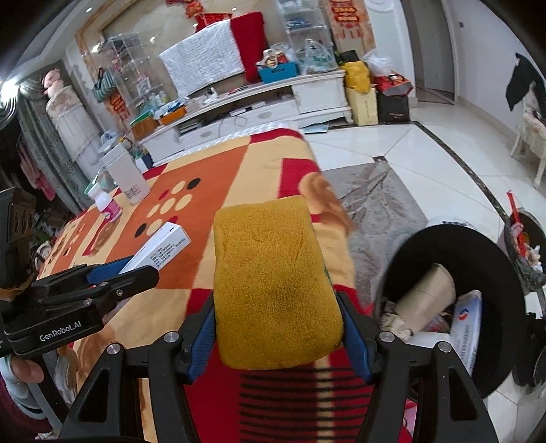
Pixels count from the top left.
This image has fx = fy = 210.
Input: Is the claim 'the yellow sponge is nearer the camera than the cardboard tube' true?
Output: Yes
Input: If this picture were rotated 180 degrees, would the cardboard tube end up to the left or right of the yellow sponge?
Output: Left
Input: Is a leftward sweep from the image centre the one that risks meeting the cardboard tube?
Output: No
